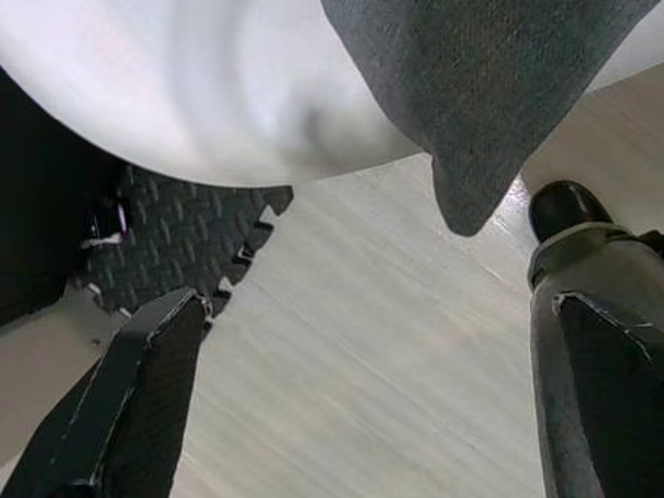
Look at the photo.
- How far away from the viewer does the grey pillow at [516, 18] sit (metres)? Round it.
- That's 0.12 m.
- Give me the direct distance from the grey pillow at [516, 18] to the spot at [533, 198]. (in metres) Round it.
- Straight line: 0.51 m.
- what depth is the spot at [415, 262] at
(in metres) Round it.
- It's 0.65 m away.
- Camera-to-spot at [533, 198] range (metres)? Round it.
- Approximately 0.61 m.
